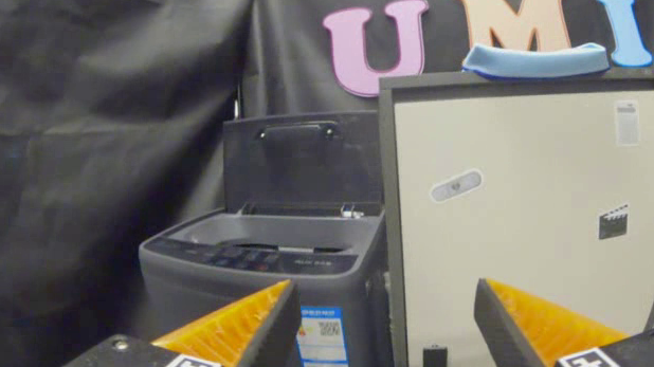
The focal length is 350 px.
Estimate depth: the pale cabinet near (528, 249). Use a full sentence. Measured from the camera, the pale cabinet near (528, 249) is 33 centimetres away.
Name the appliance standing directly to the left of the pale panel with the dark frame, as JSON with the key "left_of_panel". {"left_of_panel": "washing machine"}
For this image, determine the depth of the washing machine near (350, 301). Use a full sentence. From the lens, the washing machine near (350, 301) is about 40 centimetres away.
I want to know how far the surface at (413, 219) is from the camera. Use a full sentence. In this image, the depth of the surface at (413, 219) is roughly 36 centimetres.
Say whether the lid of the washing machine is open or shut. The washing machine's lid is open.
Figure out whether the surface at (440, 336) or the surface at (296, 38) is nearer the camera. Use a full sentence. Checking the surface at (296, 38) against the surface at (440, 336), the one with less depth is the surface at (440, 336).
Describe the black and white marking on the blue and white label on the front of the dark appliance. A square QR code
